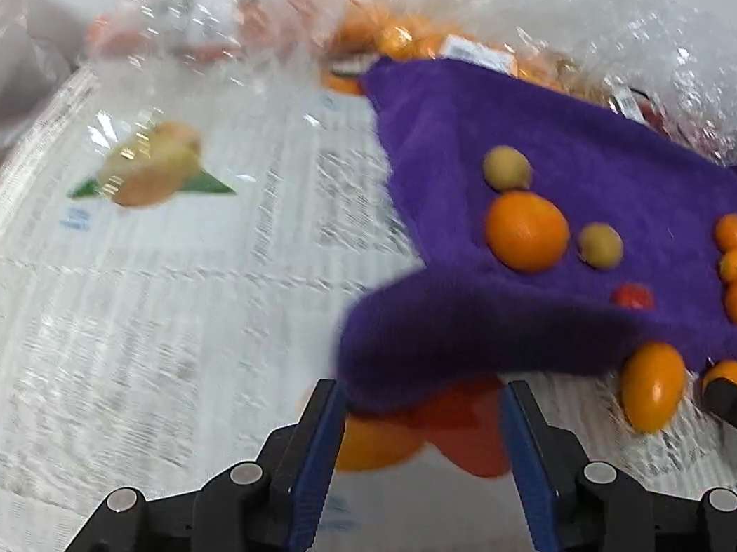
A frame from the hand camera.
Query: If the image were cropped to keep only x < width / 2, would the orange @ x=525, y=226 be cut out? Format: JSON
Result: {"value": "yes"}
Query: Which edge of the photo, right or left, is the orange @ x=525, y=226 nearer to? Format: JSON
Result: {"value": "right"}
